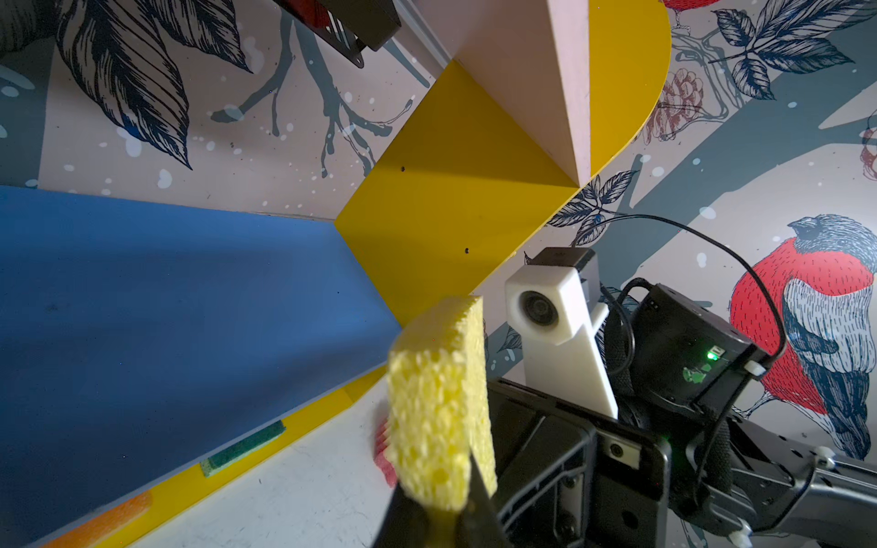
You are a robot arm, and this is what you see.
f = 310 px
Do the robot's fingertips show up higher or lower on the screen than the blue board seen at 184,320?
Lower
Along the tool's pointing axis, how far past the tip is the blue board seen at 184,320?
Approx. 11.7 centimetres
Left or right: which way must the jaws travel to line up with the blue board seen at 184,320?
Left
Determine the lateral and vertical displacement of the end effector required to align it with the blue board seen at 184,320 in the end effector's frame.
17.4 centimetres to the left / 4.0 centimetres down
